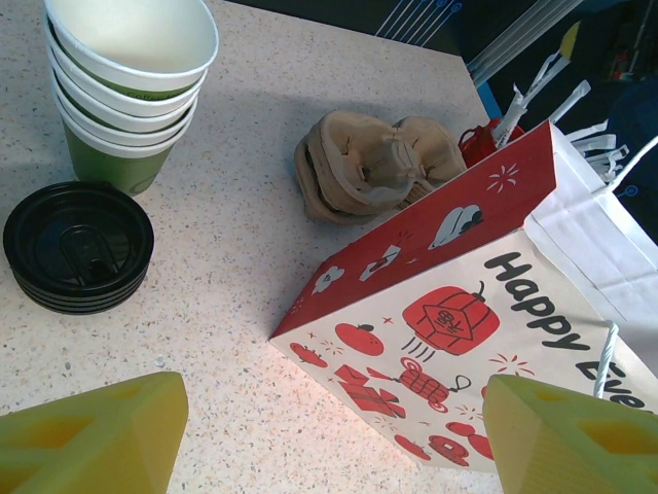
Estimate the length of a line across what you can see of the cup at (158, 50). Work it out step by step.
True size: about 7.8 cm
Endpoints: (64, 50), (217, 50)
Apparent size = 217 - 64 = 153 px
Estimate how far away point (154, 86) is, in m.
0.217
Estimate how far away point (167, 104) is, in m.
0.231
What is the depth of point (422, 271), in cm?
22.2
